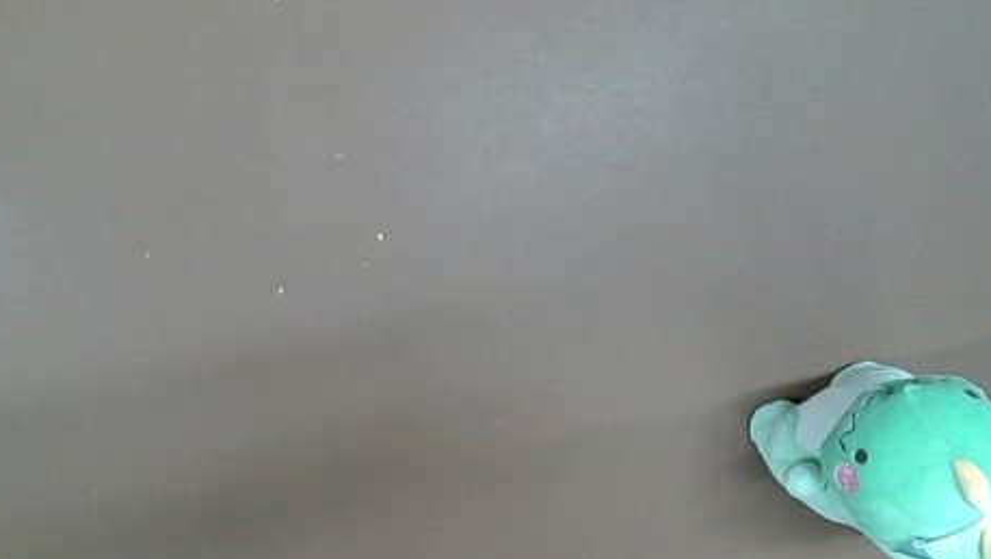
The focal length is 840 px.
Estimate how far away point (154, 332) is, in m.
0.604
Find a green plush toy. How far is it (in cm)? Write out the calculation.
Pixel: (909, 460)
Edges: (861, 532), (957, 377)
Span in the image = √((957 − 861)² + (532 − 377)²) = 182 px
Physical span ≈ 9.8 cm
Distance from the camera = focal length × physical span / span in the image = 840 × 9.8 / 182 = 45.2 cm
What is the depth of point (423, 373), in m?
0.604
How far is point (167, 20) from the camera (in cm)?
57.2
